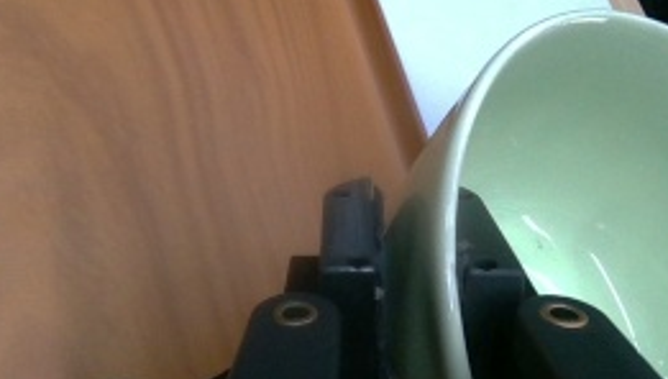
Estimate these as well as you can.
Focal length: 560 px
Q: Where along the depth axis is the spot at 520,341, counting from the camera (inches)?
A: 2.7 inches
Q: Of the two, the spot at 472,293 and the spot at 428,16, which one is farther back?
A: the spot at 428,16
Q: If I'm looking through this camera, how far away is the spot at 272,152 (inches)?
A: 7.6 inches
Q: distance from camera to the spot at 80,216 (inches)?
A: 6.0 inches
